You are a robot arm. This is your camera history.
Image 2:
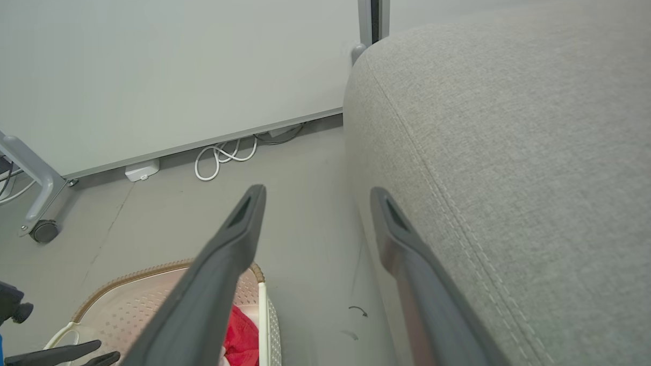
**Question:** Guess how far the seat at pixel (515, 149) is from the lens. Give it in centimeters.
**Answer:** 17.3 centimetres

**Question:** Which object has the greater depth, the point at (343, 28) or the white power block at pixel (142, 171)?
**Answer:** the white power block at pixel (142, 171)

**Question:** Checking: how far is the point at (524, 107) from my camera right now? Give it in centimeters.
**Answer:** 19.4 centimetres

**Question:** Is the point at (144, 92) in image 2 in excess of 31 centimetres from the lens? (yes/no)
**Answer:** yes

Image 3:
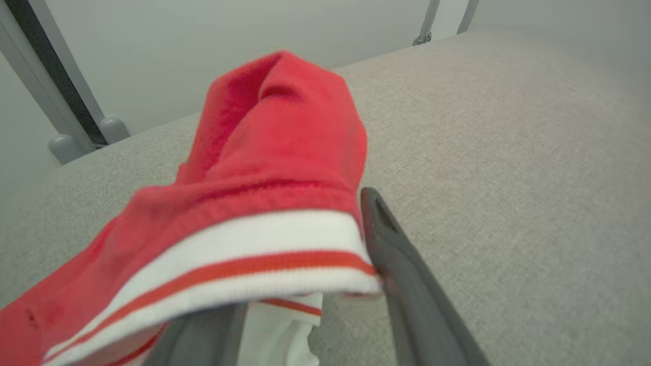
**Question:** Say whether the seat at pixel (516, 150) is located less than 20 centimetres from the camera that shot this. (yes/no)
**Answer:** no

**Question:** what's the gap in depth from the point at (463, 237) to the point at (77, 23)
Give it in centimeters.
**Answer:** 16.2 centimetres

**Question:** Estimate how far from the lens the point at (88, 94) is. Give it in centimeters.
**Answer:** 41.0 centimetres

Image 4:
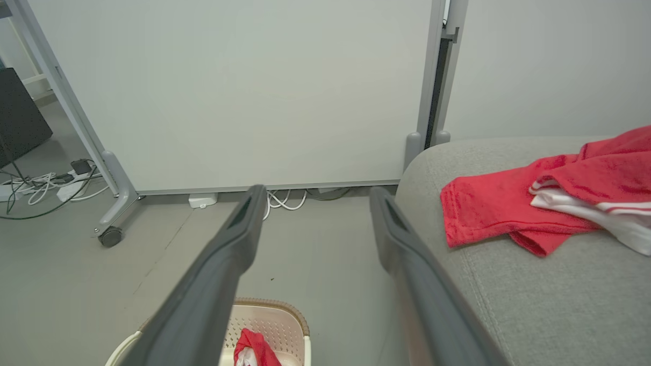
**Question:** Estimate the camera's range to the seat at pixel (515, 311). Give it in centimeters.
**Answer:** 22.1 centimetres

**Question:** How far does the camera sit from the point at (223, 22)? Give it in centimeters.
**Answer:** 58.8 centimetres

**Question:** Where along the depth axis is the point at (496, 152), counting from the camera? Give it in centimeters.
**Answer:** 40.6 centimetres

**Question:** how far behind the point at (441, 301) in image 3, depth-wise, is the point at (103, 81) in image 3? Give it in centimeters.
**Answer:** 35.2 centimetres

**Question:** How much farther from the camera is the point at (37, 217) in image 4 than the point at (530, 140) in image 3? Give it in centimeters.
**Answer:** 66.5 centimetres

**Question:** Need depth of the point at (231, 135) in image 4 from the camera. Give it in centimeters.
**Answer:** 76.0 centimetres

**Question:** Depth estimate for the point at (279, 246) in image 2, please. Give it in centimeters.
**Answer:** 56.3 centimetres

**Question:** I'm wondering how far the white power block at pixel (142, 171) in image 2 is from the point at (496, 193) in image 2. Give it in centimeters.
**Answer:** 92.3 centimetres

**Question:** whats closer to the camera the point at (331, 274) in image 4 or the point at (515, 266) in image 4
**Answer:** the point at (515, 266) in image 4

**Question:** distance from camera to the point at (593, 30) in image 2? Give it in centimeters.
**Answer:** 24.9 centimetres

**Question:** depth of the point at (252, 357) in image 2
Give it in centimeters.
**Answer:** 36.9 centimetres

